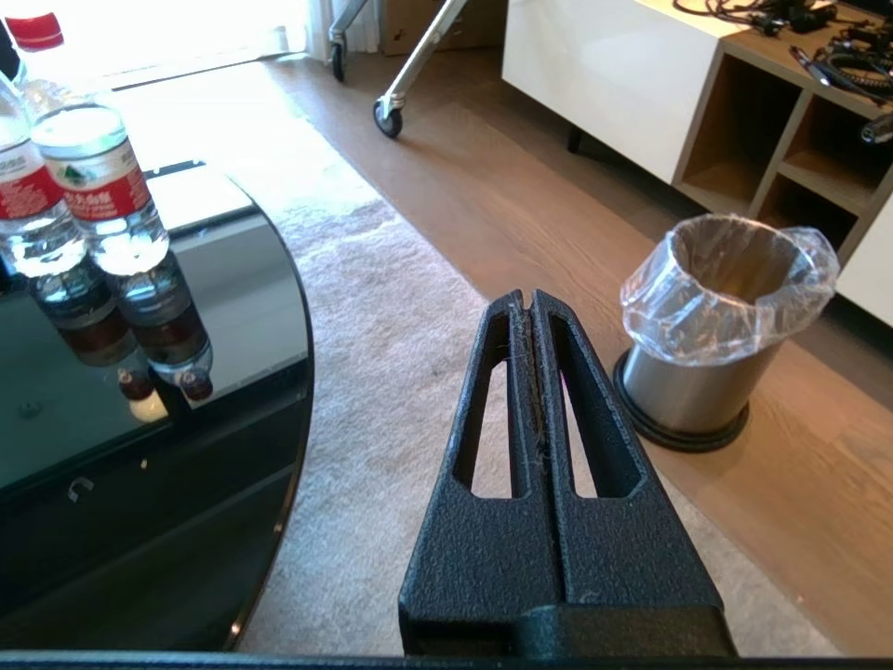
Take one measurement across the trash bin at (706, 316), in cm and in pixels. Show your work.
Actual size ≈ 22.3 cm
Endpoints: (637, 269), (771, 360)
Size in the image = √((771 - 637)² + (360 - 269)²) = 162 px
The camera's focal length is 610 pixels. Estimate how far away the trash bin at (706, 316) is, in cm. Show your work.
Distance = focal length × actual size / size in the image = 610 × 22.3 / 162 = 84.0 cm
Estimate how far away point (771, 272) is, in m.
0.880
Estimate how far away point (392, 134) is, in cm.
159.3
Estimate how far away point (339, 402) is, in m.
0.999
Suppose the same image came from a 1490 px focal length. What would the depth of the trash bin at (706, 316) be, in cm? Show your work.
Distance = focal length × actual size / size in the image = 1490 × 22.3 / 162 = 205.1 cm
